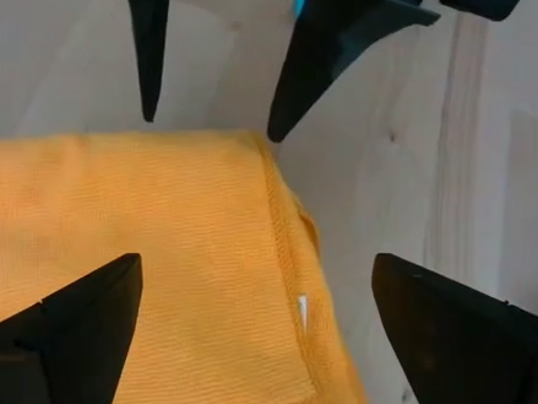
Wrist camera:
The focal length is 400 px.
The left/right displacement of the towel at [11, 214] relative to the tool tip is 4 in left.
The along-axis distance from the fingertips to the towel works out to 3 in.
